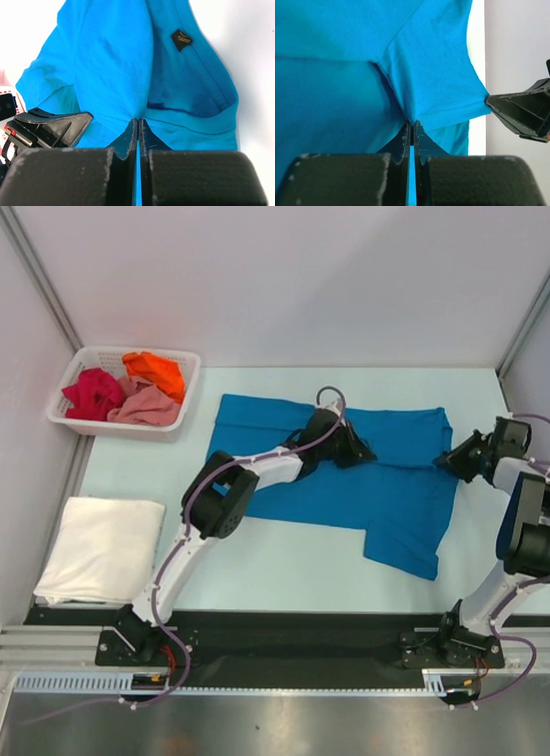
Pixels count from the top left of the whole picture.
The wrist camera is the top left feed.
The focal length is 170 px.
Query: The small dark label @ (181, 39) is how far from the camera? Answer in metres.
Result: 0.16 m
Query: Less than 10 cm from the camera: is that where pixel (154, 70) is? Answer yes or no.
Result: no
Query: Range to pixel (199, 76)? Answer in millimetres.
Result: 162 mm
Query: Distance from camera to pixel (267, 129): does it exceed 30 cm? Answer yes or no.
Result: no
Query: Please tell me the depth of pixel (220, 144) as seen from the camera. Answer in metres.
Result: 0.17 m
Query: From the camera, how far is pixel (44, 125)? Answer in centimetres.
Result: 28 cm
